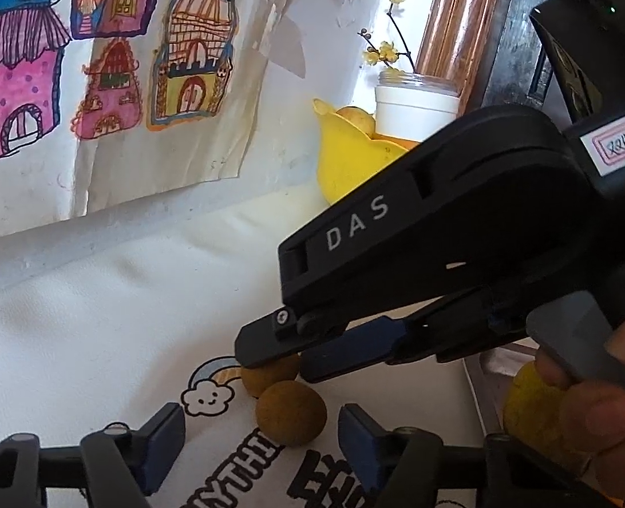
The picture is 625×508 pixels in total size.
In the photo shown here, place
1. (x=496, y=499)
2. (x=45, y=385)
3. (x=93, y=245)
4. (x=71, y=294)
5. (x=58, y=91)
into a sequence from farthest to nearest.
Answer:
1. (x=93, y=245)
2. (x=71, y=294)
3. (x=58, y=91)
4. (x=45, y=385)
5. (x=496, y=499)

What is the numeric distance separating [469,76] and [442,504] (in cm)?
46.8

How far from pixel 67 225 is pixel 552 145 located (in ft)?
0.771

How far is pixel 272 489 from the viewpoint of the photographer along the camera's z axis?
14.1 cm

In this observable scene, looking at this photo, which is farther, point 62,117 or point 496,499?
point 62,117

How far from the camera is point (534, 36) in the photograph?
0.577 m

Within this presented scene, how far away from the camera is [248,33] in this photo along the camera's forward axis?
11.31 inches

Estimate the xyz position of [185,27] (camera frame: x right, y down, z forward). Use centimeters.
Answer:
(-7.4, -14.5, 23.1)

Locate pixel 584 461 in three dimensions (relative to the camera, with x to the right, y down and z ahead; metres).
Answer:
(0.130, 0.089, 0.150)

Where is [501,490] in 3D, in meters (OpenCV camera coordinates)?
(0.038, 0.043, 0.066)

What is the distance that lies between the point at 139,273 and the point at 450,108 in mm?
302

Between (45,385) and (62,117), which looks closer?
(45,385)

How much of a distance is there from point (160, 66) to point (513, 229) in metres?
0.217

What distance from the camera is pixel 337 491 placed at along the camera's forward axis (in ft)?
0.487

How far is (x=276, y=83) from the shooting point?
36.4 centimetres

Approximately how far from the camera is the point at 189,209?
32.0cm

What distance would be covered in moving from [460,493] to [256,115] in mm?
321

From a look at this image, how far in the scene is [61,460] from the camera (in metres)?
0.074

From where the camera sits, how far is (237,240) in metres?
0.314

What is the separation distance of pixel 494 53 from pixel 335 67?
363 mm

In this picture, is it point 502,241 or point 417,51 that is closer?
point 502,241

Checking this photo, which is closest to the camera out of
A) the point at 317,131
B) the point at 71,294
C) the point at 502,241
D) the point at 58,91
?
the point at 502,241

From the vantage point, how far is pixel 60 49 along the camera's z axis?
0.530 feet
